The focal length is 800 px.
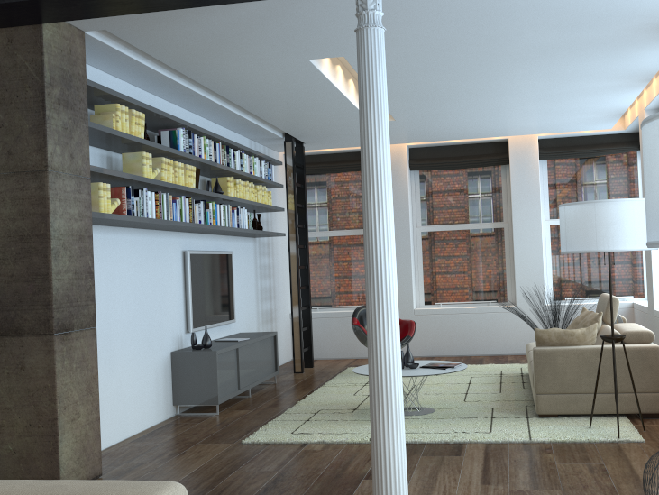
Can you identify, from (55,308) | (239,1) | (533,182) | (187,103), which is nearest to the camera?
(239,1)

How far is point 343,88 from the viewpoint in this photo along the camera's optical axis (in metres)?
7.78

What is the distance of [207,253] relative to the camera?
8.42 metres

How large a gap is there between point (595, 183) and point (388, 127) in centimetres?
763

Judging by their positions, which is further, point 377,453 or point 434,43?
point 434,43

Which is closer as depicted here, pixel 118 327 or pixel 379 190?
pixel 379 190

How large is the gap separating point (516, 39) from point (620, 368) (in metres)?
2.74

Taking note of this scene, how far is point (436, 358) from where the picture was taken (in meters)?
11.0

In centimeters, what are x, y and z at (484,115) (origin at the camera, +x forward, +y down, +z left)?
(918, -152, -179)

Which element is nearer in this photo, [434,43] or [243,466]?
[243,466]

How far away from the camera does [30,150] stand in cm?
500

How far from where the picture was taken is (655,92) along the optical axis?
8.42 meters

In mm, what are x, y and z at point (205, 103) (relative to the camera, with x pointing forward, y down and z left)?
(7930, -1418, 1221)

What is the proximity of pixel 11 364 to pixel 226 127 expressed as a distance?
4866mm

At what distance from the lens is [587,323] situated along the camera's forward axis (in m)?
7.26

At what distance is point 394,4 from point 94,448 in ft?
11.5

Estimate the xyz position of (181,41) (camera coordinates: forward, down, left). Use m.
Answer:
(5.79, -1.47, 1.06)

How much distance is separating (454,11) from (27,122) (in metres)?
2.82

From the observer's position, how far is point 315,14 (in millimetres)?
5274

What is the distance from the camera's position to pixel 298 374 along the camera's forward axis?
10031mm

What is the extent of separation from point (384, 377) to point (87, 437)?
222 centimetres

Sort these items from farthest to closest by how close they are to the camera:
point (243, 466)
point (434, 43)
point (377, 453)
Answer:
point (434, 43)
point (243, 466)
point (377, 453)

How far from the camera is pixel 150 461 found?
5788mm
